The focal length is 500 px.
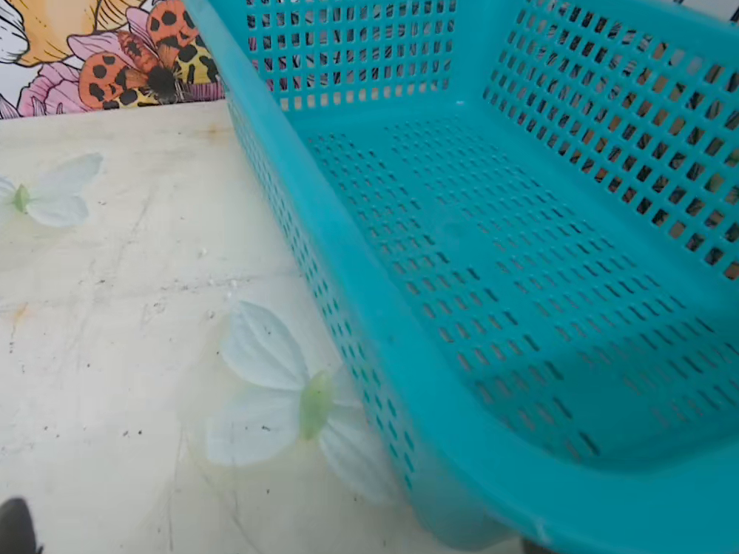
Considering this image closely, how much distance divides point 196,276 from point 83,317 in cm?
6.1

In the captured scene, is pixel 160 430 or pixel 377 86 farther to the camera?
pixel 377 86

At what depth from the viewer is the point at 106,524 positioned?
0.177 m

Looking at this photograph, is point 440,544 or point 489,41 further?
point 489,41

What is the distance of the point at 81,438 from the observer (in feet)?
0.642

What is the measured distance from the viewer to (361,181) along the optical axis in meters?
0.332

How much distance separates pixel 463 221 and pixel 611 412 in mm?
123

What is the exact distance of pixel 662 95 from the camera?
0.296 m

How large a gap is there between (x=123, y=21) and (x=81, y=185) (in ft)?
0.510

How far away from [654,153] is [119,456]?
12.30 inches

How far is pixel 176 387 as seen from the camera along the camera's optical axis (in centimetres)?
21.8

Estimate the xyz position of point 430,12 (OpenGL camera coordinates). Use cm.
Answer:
(4.2, 18.3, -36.8)

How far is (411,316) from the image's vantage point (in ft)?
0.398

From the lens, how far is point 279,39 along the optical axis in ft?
1.070

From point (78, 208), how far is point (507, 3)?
32.8 centimetres

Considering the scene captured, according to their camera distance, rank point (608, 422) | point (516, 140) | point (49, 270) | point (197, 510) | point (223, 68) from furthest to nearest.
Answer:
1. point (516, 140)
2. point (49, 270)
3. point (608, 422)
4. point (223, 68)
5. point (197, 510)

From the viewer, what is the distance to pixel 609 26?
313 mm

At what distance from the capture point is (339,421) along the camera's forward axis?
219 mm

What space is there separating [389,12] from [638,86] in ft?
0.537

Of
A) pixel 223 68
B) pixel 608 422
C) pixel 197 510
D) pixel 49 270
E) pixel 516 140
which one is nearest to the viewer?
pixel 197 510

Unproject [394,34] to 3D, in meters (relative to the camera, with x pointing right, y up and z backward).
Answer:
(0.016, 0.168, -0.364)

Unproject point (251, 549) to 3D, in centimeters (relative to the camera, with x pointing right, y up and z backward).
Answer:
(-4.4, -9.1, -18.1)
